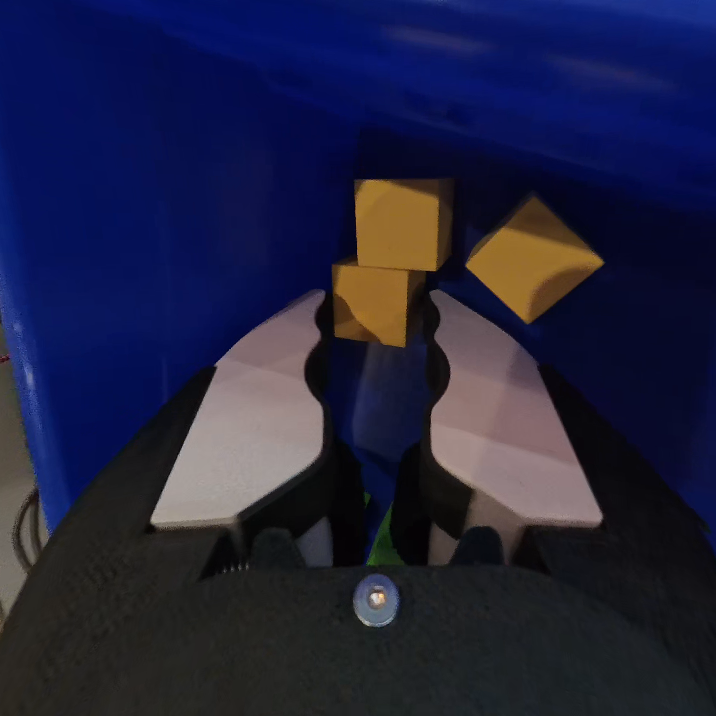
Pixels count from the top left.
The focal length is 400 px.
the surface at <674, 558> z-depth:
0.057 m
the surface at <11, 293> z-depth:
0.061 m
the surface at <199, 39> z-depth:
0.063 m
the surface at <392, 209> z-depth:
0.110 m
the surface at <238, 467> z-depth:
0.074 m
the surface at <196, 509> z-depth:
0.068 m
